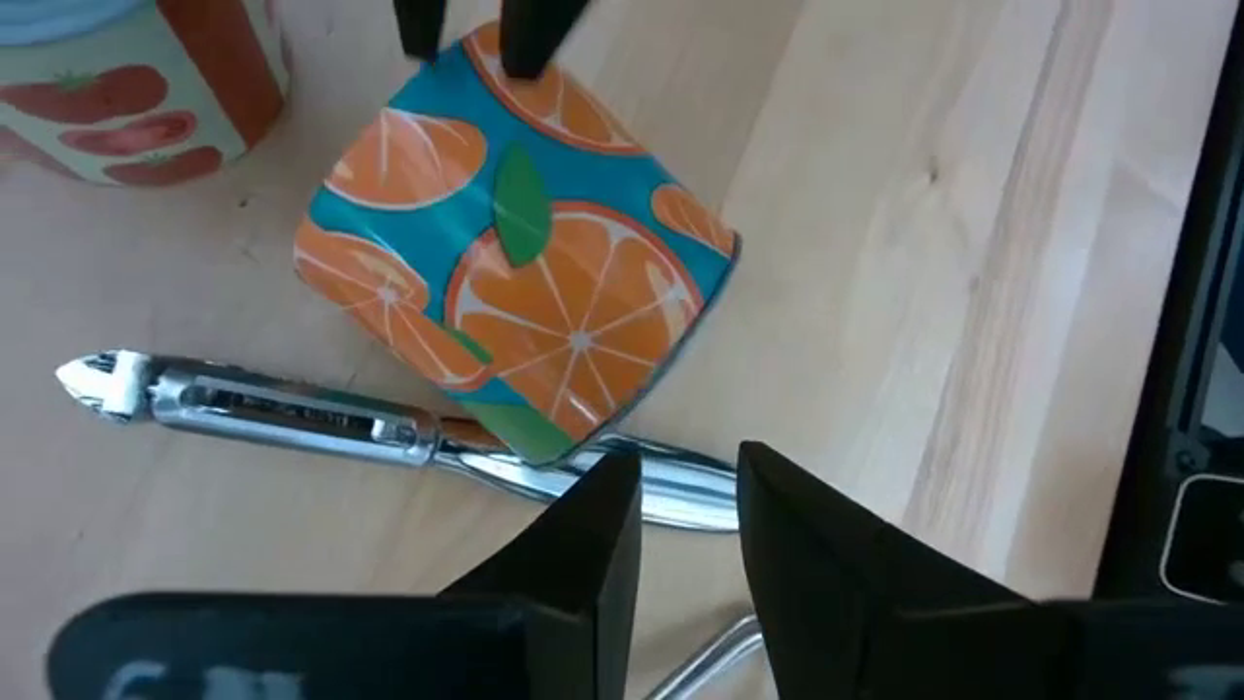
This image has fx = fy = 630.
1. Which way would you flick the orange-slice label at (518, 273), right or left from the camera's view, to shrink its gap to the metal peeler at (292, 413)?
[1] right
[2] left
2
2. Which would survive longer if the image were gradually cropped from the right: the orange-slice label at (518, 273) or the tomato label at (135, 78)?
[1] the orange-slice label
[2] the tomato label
2
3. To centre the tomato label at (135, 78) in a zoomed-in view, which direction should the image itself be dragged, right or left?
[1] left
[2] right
2
